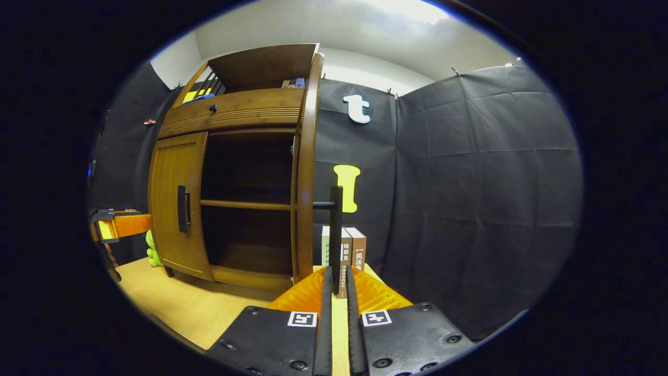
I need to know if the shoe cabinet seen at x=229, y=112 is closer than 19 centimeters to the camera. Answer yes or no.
no
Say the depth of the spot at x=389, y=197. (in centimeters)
103.7 centimeters
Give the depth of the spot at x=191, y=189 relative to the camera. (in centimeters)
33.3 centimeters
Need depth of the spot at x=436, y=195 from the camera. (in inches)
30.4 inches
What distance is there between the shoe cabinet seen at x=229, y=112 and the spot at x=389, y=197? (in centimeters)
99.1 centimeters
